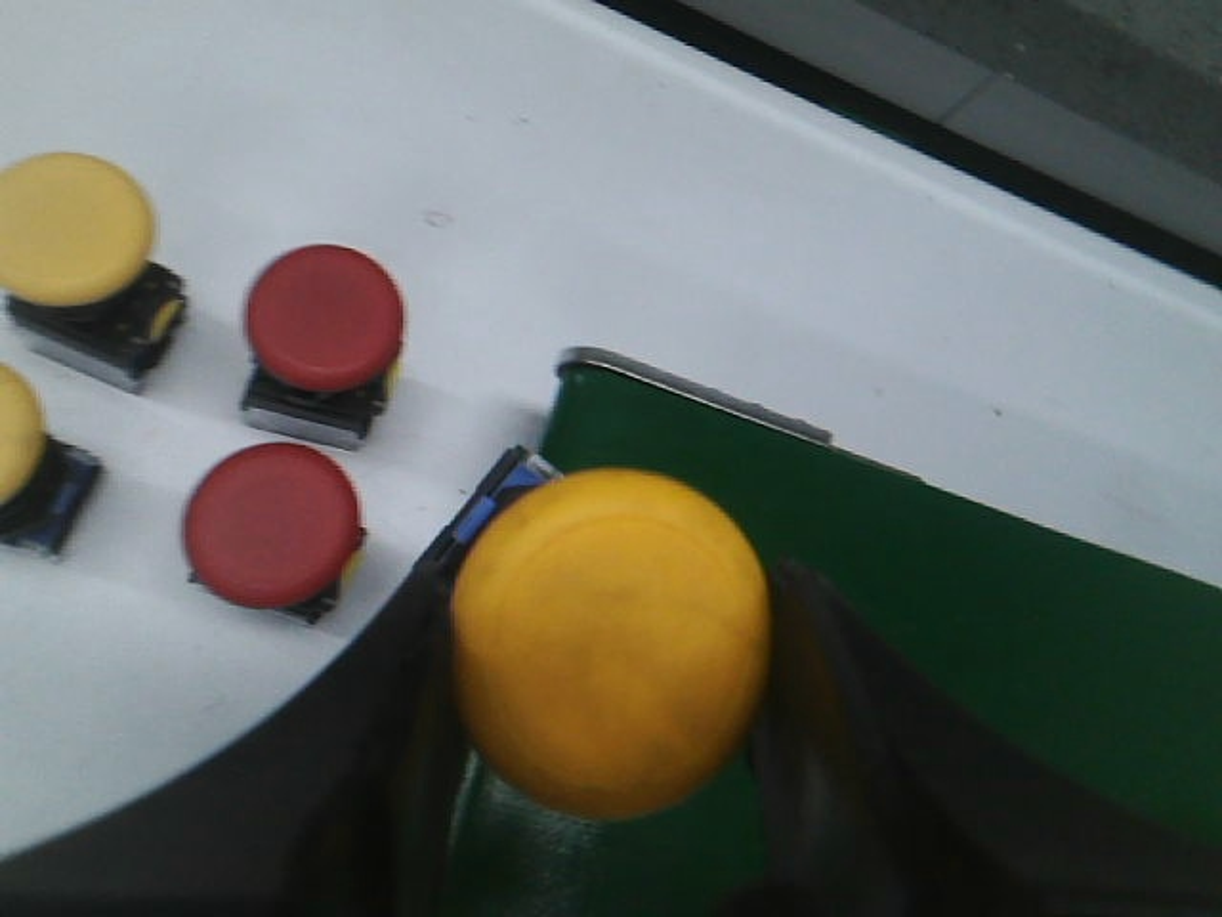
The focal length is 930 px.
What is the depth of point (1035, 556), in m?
0.282
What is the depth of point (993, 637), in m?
0.270
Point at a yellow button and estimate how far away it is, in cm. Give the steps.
Position in the image: (73, 211)
Endpoints: (77, 153), (77, 304)
Apparent size = 304 - 153 = 151 px
Physical size ≈ 3.7 cm
Distance from the camera = focal length * physical size / apparent size = 930 * 3.7 / 151 = 22.8 cm
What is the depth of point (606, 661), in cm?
10.8
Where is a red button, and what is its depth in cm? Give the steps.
Position in the image: (325, 306)
Endpoints: (247, 318), (403, 318)
Apparent size = 403 - 247 = 156 px
Physical size ≈ 3.7 cm
Distance from the camera = focal length * physical size / apparent size = 930 * 3.7 / 156 = 22.1 cm
